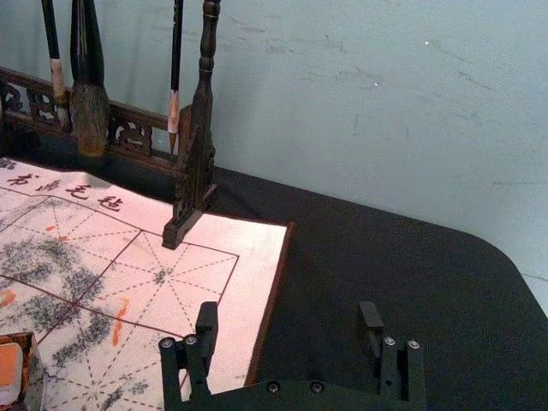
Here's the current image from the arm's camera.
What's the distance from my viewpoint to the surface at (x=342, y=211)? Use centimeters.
42.2
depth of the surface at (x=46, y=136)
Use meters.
0.444
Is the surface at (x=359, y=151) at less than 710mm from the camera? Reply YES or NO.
YES
